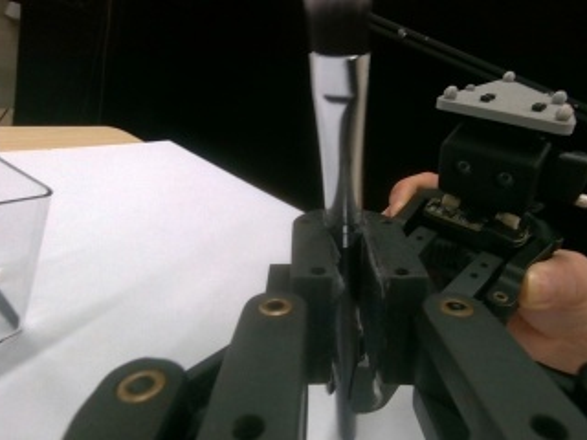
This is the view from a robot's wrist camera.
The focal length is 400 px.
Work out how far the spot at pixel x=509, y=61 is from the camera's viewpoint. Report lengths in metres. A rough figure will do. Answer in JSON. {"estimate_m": 0.98}
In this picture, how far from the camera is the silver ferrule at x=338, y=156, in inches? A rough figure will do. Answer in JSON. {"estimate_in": 3}
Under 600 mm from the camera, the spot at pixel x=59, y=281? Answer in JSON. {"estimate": true}
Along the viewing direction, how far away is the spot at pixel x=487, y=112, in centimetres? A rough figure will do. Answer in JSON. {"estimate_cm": 16}
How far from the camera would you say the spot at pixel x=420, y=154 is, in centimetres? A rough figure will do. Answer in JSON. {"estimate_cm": 108}
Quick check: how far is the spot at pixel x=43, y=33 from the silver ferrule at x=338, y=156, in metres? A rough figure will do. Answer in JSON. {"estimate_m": 1.37}
